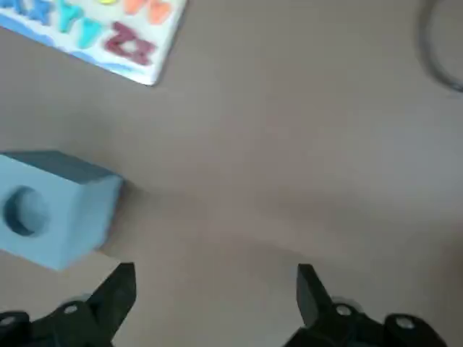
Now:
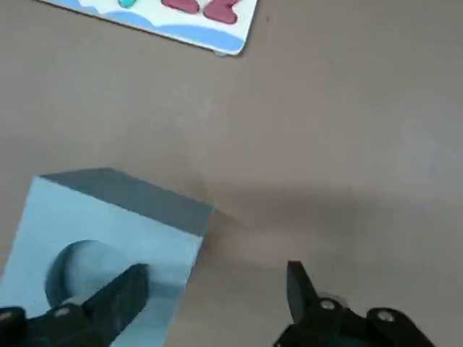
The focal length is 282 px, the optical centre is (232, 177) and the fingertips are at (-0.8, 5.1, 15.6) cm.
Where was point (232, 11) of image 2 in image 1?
[148, 57]
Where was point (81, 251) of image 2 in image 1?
[25, 195]
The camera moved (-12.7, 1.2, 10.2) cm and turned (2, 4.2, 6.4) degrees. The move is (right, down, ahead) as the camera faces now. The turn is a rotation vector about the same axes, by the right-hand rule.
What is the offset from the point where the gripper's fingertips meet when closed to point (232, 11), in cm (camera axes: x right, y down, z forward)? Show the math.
Match in image 1: (148, 57)
Lens distortion: small
With the camera's turn undone = (148, 57) rotated by (-2, -4.2, -6.4) degrees = (114, 77)
Shift in x = 114 - 232 = -118 px
Pixels from centre = 114 - 232 = -118 px
Depth = (focal length · move right - pixels from centre · move ahead) / shift = (282 · (-12.7) - (-118) · 10.2) / (-118) = (-3581.4 - (-1203.6)) / (-118) = -2377.8 / (-118) = 20.2 cm
Right of the camera ≈ 0.0 cm
Down from the camera ≈ -12.1 cm
From the fingertips = (right, down, depth) - fingertips = (0.0, -12.1, 20.2) - (-0.8, 5.1, 15.6) = (0.8, -17.2, 4.6) cm
Between the fingers? no
